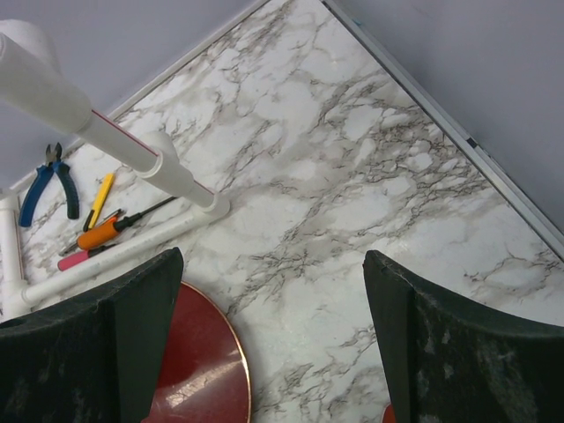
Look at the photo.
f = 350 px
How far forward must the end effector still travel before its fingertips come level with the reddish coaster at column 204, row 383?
approx. 3.7 cm
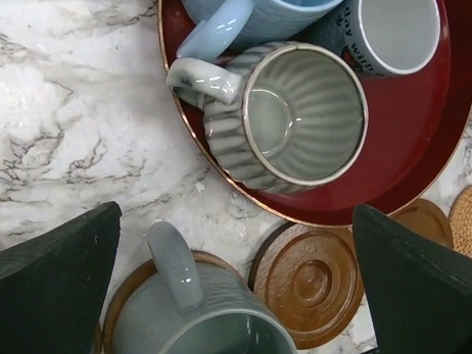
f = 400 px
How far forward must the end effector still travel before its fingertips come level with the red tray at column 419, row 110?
approx. 20.1 cm
